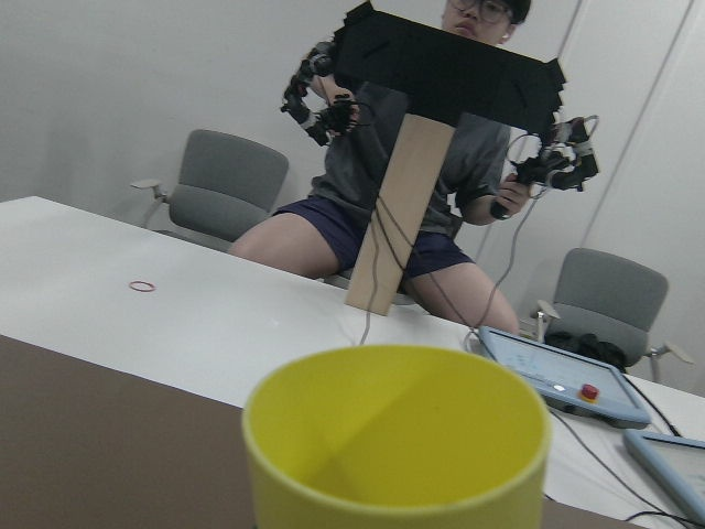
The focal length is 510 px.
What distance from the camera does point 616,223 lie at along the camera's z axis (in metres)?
2.29

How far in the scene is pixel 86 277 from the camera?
84.8 centimetres

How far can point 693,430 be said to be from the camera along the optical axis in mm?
941

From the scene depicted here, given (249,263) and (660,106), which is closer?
(249,263)

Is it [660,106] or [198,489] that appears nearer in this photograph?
[198,489]

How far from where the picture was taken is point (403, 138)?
0.96 meters

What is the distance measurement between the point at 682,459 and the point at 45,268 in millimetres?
1039

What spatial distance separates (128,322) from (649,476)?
2.589 feet

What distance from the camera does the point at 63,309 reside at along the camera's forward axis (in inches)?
29.02

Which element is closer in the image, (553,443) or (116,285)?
(553,443)

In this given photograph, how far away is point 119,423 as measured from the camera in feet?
1.24

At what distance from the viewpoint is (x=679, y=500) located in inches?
26.36

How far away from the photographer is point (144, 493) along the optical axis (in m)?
0.33

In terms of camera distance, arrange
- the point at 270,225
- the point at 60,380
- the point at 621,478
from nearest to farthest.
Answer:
the point at 60,380 < the point at 621,478 < the point at 270,225

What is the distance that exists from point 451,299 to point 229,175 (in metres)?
1.75

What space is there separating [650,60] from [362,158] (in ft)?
4.95

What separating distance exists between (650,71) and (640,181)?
454 millimetres

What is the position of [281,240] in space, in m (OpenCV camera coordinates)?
(-0.173, -0.063, 1.240)

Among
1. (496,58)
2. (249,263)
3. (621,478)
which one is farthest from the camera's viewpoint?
(249,263)

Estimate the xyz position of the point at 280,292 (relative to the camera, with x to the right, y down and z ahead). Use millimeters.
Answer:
(-144, 52, 1018)

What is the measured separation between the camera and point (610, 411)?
0.84m

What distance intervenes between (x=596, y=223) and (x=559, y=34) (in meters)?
0.82

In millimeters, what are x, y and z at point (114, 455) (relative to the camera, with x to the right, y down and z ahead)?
(-162, 128, 346)
